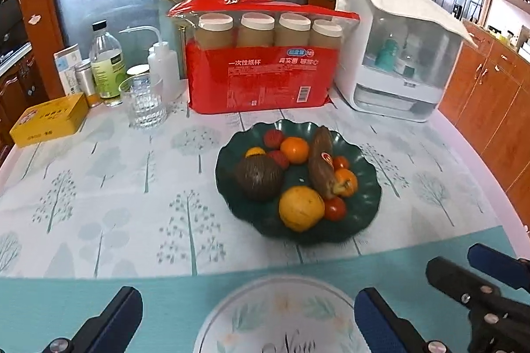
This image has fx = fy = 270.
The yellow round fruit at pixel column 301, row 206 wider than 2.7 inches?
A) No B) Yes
A
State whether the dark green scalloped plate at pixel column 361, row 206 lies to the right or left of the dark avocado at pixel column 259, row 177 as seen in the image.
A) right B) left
A
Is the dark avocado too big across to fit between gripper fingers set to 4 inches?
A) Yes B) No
B
